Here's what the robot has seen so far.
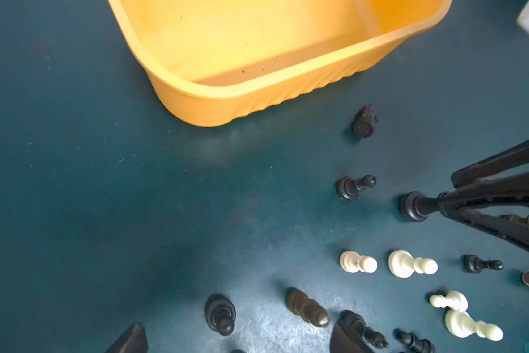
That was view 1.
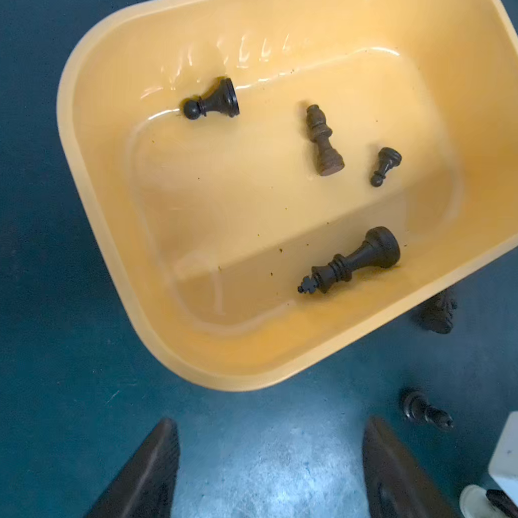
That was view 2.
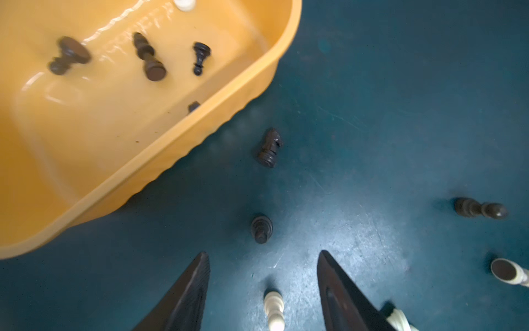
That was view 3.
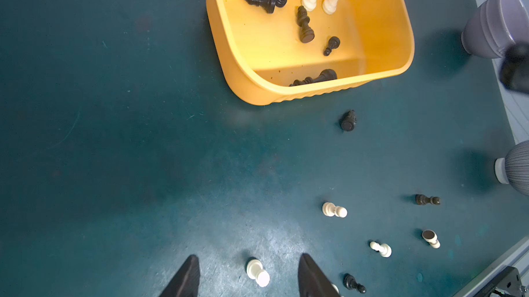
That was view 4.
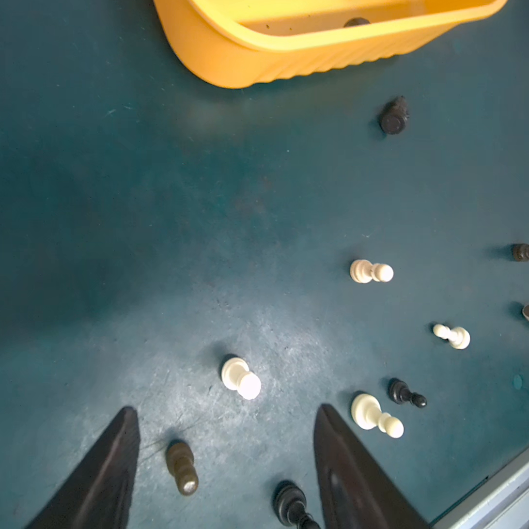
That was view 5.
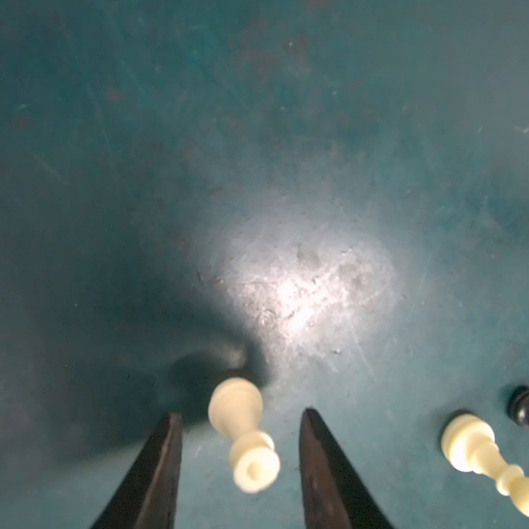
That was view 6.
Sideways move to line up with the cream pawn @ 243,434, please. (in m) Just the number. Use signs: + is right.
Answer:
+0.001
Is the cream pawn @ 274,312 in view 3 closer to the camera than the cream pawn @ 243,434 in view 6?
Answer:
no
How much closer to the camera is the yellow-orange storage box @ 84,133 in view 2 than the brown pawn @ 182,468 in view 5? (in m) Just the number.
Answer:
0.029
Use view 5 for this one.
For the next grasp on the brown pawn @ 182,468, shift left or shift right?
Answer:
left
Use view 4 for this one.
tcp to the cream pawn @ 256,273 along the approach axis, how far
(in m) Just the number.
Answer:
0.056
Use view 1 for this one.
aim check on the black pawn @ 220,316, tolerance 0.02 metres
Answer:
no
